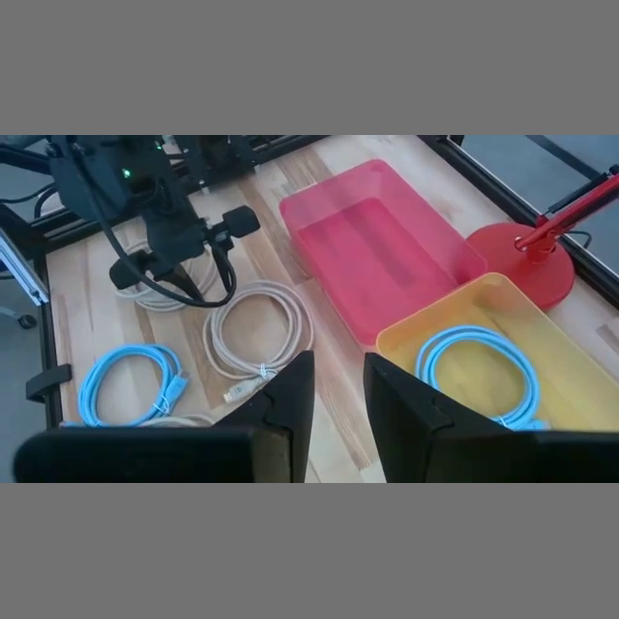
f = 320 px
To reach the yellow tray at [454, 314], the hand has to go right.
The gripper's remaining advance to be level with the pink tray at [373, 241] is 41.5 centimeters.
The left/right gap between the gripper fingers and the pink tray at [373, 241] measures 8.9 centimeters right.
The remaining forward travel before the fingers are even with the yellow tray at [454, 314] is 29.9 centimeters.
